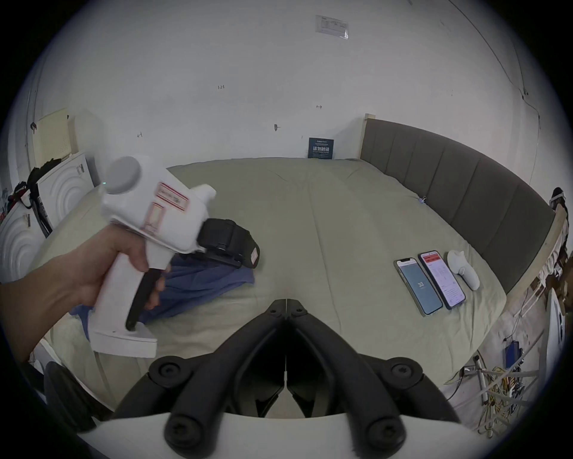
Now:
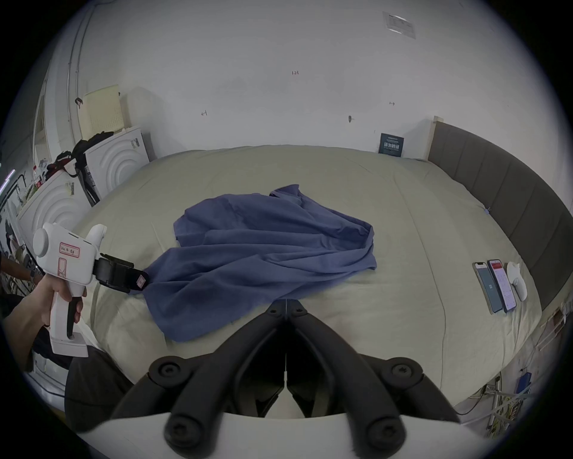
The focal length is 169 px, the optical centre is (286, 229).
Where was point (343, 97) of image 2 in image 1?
[268, 107]
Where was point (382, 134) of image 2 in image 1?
[311, 139]
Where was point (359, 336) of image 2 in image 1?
hidden
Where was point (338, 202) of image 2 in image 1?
[234, 216]
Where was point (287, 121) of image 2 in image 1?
[214, 137]
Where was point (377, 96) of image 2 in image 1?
[304, 101]
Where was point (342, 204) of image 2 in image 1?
[238, 218]
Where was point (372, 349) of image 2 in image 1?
hidden
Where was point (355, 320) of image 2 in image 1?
[221, 333]
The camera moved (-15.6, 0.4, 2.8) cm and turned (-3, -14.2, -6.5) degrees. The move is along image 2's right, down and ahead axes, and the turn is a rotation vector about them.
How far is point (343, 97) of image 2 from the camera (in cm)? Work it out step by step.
In image 1: (268, 107)
Lens distortion: too large to triangulate
Depth by eye ≈ 79.0 cm
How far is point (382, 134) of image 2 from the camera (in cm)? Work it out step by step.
In image 1: (311, 139)
Lens distortion: too large to triangulate
Depth by eye ≈ 88.8 cm
